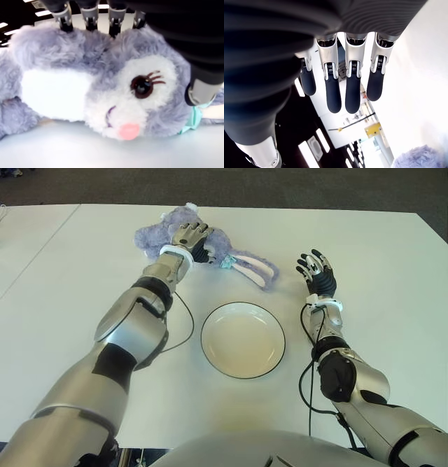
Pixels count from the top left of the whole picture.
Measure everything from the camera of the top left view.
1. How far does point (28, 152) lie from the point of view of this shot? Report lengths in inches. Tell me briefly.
Close to 4.4 inches.
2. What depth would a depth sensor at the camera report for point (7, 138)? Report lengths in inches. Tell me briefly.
Roughly 4.9 inches.
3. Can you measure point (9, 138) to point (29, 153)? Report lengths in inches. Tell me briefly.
They're about 1.7 inches apart.
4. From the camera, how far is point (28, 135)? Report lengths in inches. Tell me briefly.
I'd say 5.5 inches.
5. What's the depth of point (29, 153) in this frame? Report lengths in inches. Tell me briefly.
The camera is 4.4 inches from point (29, 153).
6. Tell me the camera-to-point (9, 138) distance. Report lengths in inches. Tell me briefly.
Point (9, 138) sits about 5.0 inches away.
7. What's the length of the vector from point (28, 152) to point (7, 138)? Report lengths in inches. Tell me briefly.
Close to 1.7 inches.
